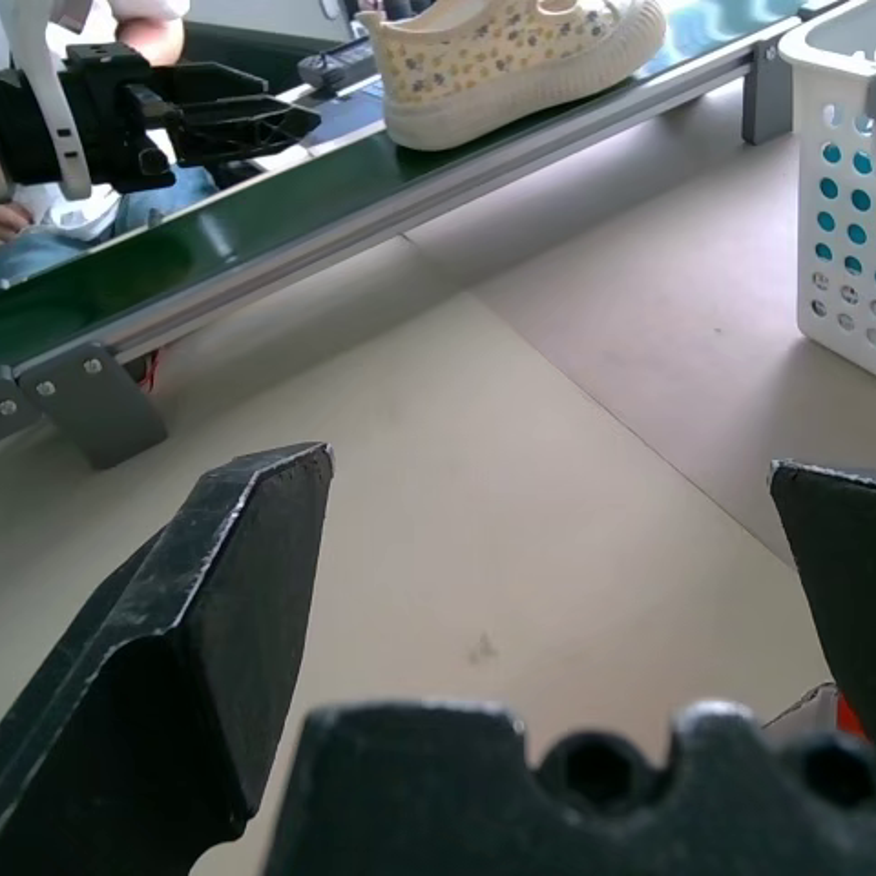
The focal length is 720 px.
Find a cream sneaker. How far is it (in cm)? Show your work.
Position in the image: (475, 64)
Endpoints: (384, 84), (663, 39)
Size in the image = √((663 − 384)² + (84 − 39)²) = 283 px
Actual size ≈ 16.5 cm
Distance = focal length × actual size / size in the image = 720 × 16.5 / 283 = 42.0 cm
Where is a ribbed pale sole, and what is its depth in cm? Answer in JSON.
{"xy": [462, 117], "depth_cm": 39.8}
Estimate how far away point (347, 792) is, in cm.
4.4
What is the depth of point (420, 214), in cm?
40.4
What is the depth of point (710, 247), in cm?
39.8
